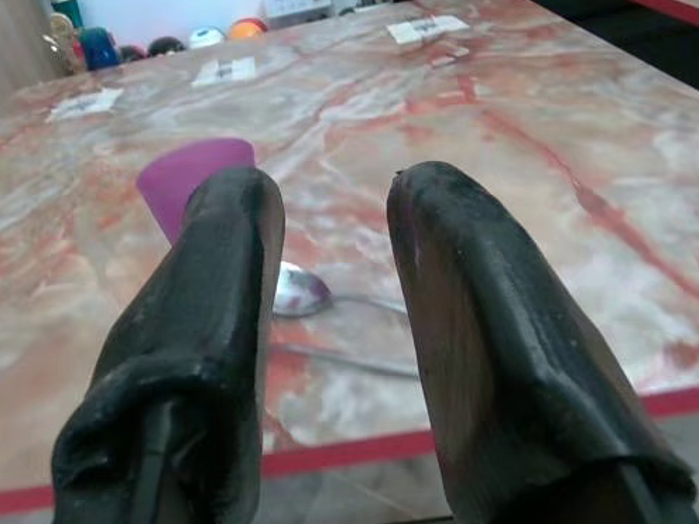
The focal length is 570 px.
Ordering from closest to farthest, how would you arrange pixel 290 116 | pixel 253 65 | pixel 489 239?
1. pixel 489 239
2. pixel 290 116
3. pixel 253 65

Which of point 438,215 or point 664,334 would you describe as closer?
point 438,215

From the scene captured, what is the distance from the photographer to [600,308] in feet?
0.932

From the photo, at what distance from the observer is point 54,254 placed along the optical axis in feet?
1.430

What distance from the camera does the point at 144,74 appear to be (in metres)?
0.896

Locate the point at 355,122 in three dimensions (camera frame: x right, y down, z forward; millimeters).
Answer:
(5, -133, 539)

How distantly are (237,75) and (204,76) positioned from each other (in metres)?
0.064

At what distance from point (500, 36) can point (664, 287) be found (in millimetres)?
483

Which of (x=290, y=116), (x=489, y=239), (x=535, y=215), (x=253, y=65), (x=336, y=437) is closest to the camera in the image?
(x=489, y=239)

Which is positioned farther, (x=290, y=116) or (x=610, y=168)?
(x=290, y=116)

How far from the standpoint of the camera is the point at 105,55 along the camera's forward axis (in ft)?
3.723

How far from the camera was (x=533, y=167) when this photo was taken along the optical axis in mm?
409

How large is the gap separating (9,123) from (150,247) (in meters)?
0.569

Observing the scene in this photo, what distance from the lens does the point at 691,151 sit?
38.6 centimetres

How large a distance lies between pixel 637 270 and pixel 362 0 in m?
1.332

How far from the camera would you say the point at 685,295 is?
28.1 cm

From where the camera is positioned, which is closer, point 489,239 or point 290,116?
point 489,239

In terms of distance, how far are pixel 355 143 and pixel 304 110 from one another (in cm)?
12.5

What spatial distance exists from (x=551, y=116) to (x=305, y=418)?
0.338 meters

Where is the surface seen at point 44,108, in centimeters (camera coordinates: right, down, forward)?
(-46.9, -23.7, 84.8)

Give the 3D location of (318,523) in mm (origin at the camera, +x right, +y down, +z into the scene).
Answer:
(-55, 454, 992)

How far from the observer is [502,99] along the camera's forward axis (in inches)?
20.43

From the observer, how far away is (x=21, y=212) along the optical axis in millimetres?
523
